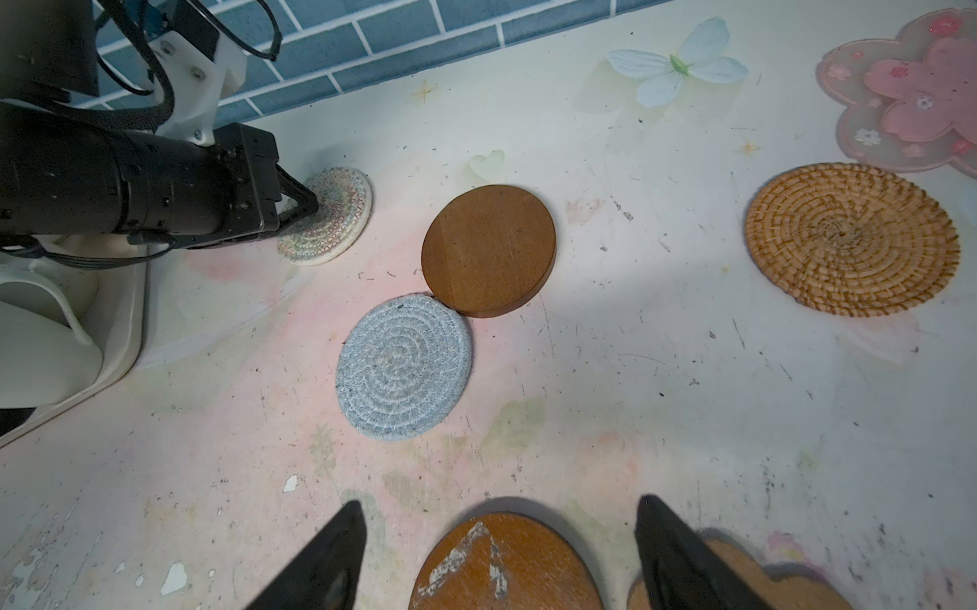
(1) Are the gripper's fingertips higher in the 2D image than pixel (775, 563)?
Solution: Yes
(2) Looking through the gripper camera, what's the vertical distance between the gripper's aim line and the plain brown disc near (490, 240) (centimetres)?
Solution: Up 1.6cm
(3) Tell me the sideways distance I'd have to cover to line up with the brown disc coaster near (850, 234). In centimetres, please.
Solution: Right 22.8cm
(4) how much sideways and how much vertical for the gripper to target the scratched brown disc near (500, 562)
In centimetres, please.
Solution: Right 0.3cm, then down 11.4cm
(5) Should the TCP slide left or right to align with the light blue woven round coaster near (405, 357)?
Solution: Left
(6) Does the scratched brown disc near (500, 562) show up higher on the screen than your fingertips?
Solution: No
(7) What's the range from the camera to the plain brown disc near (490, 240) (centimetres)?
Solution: Approximately 27.4cm
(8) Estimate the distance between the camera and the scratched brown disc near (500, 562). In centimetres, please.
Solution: Approximately 19.3cm
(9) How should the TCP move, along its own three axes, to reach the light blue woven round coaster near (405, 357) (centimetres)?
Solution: Left 6.6cm, then down 5.4cm, then forward 15.8cm
